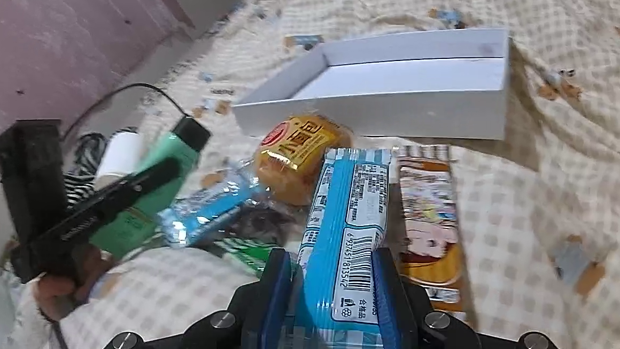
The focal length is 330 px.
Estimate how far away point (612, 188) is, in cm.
19.9
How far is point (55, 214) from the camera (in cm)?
20.0
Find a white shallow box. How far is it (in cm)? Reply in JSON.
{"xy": [347, 75], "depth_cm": 42.6}
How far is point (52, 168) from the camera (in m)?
0.214
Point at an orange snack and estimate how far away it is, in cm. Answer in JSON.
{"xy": [287, 162], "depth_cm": 20.4}
